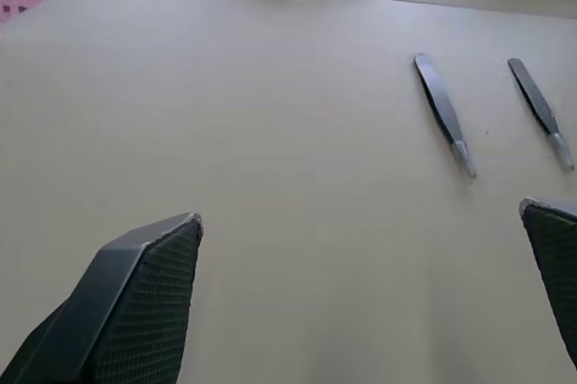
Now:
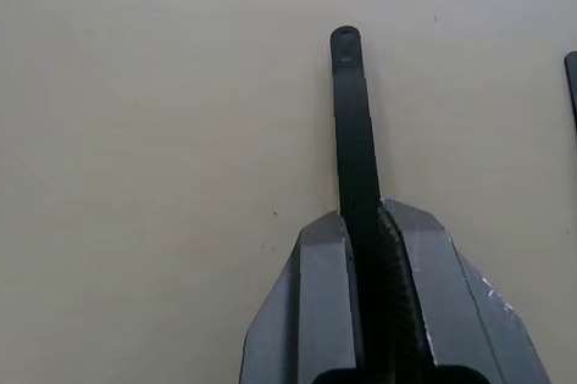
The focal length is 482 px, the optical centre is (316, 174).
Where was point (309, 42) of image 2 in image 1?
[389, 58]
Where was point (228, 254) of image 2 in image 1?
[384, 121]
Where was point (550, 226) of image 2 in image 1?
[517, 112]
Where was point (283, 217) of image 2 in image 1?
[403, 111]
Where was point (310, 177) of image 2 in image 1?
[409, 99]
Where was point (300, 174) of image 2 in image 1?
[404, 99]
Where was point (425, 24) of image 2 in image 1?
[441, 51]
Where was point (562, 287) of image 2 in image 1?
[526, 127]
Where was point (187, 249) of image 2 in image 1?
[366, 120]
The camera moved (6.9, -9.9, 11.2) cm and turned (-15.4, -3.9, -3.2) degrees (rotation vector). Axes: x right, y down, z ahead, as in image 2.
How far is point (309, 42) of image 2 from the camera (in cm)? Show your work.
Match in image 1: (389, 58)
Lens distortion: small
Corrected for the turn = (389, 58) rotated by (15.4, 3.9, 3.2) degrees = (444, -89)
Parallax in x = 444 − 309 = 135 px
Pixels from centre = 444 − 316 = 128 px
Depth = (focal length × move right − pixels from centre × move ahead) / parallax = (482 × 6.9 − 128 × 11.2) / 135 = (3325.8 − 1433.6) / 135 = 1892.2 / 135 = 14.0 cm
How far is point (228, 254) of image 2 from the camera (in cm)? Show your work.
Match in image 1: (384, 121)
Lens distortion: small
Corrected for the turn = (384, 121) rotated by (15.4, 3.9, 3.2) degrees = (431, -14)
Parallax in y = -14 − 254 = -268 px
Pixels from centre = -14 − 174 = -188 px
Depth = (focal length × move down − pixels from centre × move ahead) / parallax = (482 × (-9.9) − (-188) × 11.2) / (-268) = (-4771.8 − (-2105.6)) / (-268) = -2666.2 / (-268) = 9.9 cm
